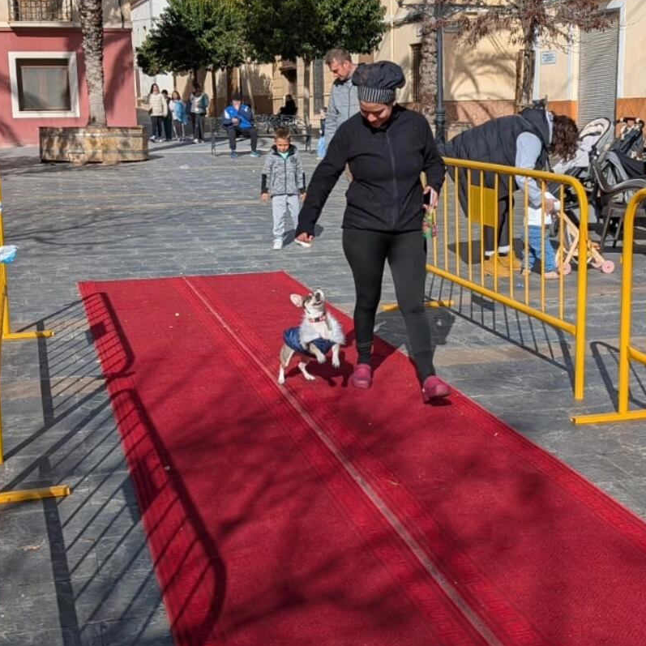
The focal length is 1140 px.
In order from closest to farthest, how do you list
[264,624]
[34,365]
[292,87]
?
1. [264,624]
2. [34,365]
3. [292,87]

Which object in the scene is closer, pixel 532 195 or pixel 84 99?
pixel 532 195

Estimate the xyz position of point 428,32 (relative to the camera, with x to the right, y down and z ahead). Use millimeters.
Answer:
(2293, -6308, 24594)

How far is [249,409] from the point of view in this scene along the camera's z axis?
19.9ft

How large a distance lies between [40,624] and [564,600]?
5.69 feet

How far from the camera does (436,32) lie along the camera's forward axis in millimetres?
24153

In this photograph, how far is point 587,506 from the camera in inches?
183

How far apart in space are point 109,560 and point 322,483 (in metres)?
1.09

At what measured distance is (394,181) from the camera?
5896 millimetres

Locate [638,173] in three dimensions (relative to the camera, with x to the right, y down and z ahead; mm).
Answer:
(3094, -1463, 11055)

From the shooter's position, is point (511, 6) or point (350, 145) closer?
point (350, 145)

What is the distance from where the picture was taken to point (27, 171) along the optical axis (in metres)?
23.2

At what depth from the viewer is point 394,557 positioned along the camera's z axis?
165 inches

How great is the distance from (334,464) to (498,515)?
0.91m

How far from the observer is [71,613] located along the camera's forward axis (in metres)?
3.80

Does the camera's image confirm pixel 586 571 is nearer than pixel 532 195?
Yes

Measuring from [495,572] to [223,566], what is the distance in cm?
98

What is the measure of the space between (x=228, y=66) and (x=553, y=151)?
1495 inches

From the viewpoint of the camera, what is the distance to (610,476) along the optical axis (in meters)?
4.99

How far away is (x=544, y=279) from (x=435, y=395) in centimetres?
157

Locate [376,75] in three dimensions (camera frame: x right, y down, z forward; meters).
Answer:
(0.27, -1.26, 5.75)

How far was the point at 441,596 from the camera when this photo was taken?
3.86 metres

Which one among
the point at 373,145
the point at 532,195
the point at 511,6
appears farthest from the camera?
the point at 511,6
